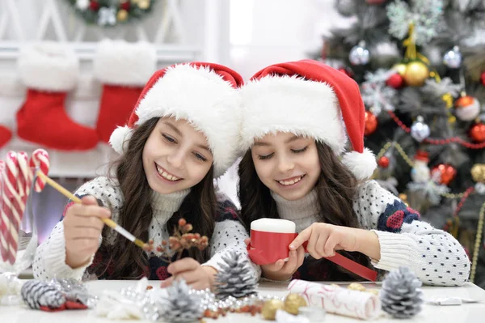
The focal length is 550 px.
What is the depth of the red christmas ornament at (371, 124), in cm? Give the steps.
Opposite edges: (368, 110), (367, 135)
Real span ≈ 10.1 cm
Span in pixels = √((368 − 367)² + (135 − 110)²) = 25 px
Distance = focal length × real span / span in pixels = 550 × 10.1 / 25 = 222.2 cm
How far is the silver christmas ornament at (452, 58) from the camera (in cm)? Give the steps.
Opposite edges: (455, 45), (455, 68)
Real span ≈ 9.3 cm
Span in pixels = 68 − 45 = 23 px
Distance = focal length × real span / span in pixels = 550 × 9.3 / 23 = 222.4 cm
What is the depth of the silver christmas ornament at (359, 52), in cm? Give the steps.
Opposite edges: (361, 40), (361, 65)
Real span ≈ 10.2 cm
Span in pixels = 65 − 40 = 25 px
Distance = focal length × real span / span in pixels = 550 × 10.2 / 25 = 224.4 cm
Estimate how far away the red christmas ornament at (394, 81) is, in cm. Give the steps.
Opposite edges: (385, 81), (404, 81)
Real span ≈ 7.6 cm
Span in pixels = 404 − 385 = 19 px
Distance = focal length × real span / span in pixels = 550 × 7.6 / 19 = 220.0 cm
